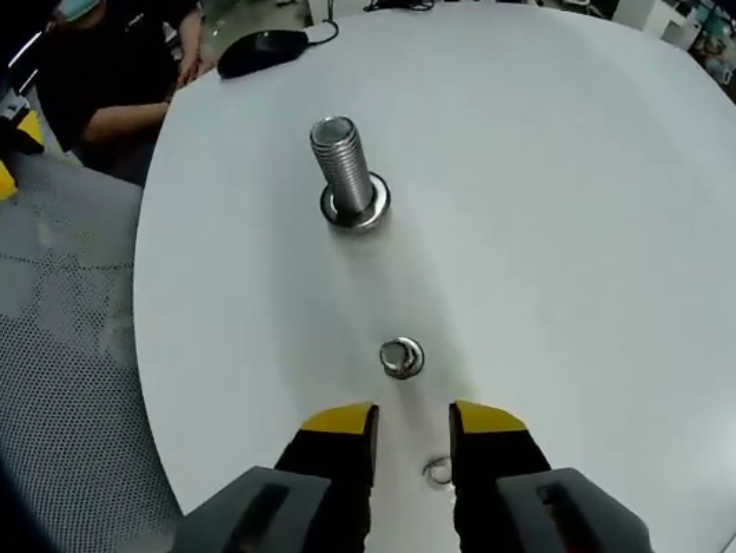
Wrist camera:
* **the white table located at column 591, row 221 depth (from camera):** 0.144m
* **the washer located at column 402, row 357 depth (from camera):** 0.137m
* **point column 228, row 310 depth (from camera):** 0.164m
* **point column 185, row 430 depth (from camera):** 0.146m
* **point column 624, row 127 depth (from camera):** 0.161m
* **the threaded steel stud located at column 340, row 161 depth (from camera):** 0.112m
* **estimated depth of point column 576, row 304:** 0.132m
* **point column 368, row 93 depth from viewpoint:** 0.204m
